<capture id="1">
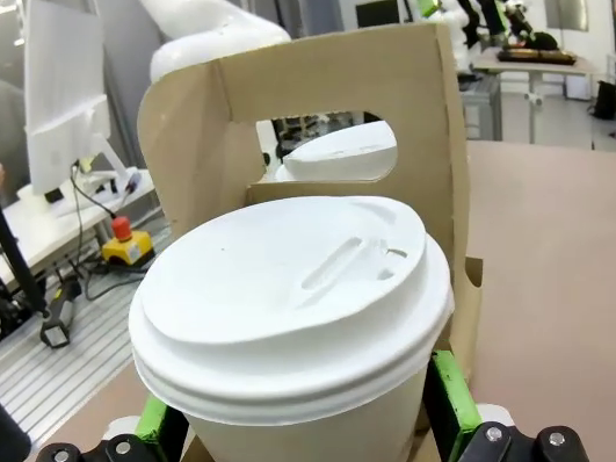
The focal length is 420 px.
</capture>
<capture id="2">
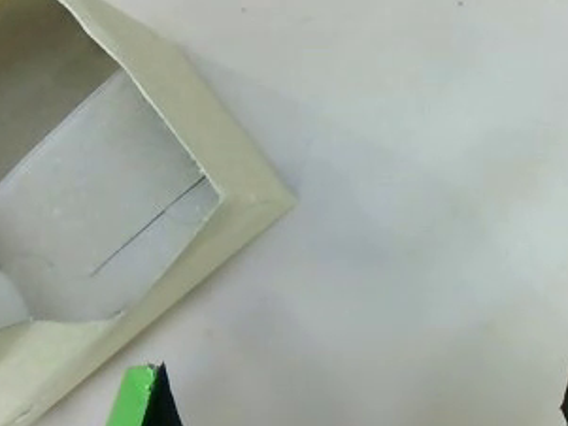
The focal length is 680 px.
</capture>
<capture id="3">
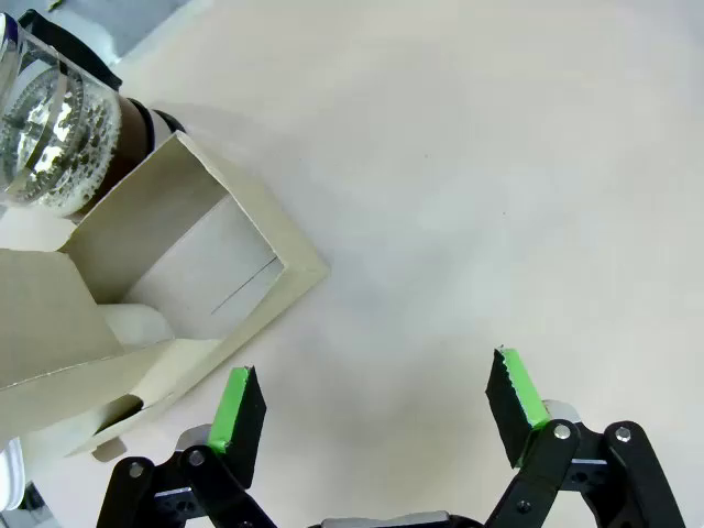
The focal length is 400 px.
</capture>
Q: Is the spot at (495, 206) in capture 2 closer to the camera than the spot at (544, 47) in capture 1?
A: Yes
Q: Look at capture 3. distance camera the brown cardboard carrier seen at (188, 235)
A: 25.7 centimeters
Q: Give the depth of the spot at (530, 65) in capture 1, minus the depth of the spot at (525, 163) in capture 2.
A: 131.0 centimeters
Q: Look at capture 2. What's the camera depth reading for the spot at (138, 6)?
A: 25.8 centimeters
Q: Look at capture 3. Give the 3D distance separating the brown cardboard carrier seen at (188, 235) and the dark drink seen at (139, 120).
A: 8.6 centimeters
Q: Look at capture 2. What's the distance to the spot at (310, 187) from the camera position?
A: 24.1 centimeters
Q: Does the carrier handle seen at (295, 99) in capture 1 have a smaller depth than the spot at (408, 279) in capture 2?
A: Yes
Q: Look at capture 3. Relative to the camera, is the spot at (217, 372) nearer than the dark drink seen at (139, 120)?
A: No
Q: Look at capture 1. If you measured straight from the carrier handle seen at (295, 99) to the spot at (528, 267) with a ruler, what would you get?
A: 29.9 centimeters
